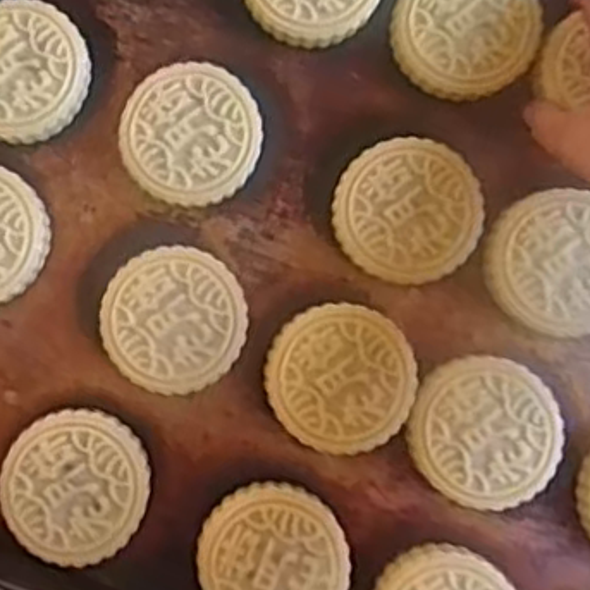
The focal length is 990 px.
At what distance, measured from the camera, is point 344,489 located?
516 mm

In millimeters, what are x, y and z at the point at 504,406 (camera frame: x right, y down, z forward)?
(100, 53, 499)

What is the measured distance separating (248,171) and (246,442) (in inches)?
5.40

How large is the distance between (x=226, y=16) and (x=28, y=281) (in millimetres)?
173

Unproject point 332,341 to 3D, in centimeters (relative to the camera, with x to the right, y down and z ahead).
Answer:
(1.8, 2.2, 49.1)

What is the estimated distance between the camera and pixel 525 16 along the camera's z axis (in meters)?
0.497

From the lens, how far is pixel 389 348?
0.494 m

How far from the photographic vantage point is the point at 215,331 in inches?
19.19

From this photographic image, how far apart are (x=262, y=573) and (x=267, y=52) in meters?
0.260

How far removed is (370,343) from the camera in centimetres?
49.3

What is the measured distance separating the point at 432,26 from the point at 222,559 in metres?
0.280

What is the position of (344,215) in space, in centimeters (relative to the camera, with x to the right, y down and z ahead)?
(2.4, -3.9, 49.5)

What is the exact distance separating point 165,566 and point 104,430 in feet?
0.257

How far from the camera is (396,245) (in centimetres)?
49.6

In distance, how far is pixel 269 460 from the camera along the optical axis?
0.513m

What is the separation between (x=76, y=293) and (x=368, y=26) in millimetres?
207

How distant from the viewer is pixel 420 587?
1.638 feet

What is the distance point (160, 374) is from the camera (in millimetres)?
485
